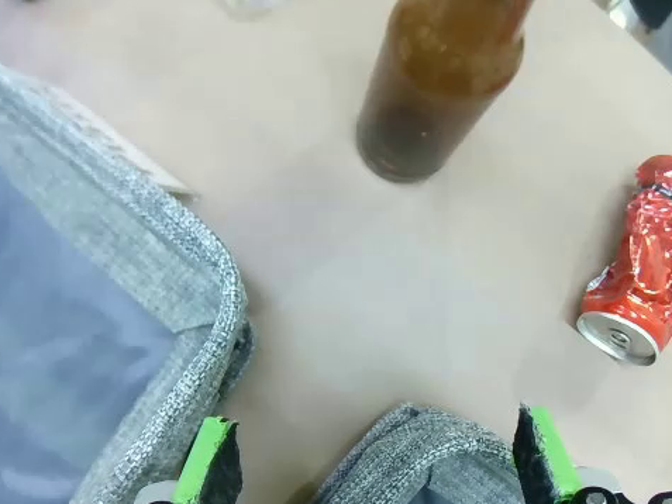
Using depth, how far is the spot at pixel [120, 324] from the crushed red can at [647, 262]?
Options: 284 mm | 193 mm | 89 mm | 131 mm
284 mm
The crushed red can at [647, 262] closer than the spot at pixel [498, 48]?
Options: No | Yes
No
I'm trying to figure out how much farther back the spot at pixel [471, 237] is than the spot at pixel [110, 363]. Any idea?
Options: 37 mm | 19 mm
37 mm
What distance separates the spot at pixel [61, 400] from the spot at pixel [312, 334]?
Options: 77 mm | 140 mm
140 mm
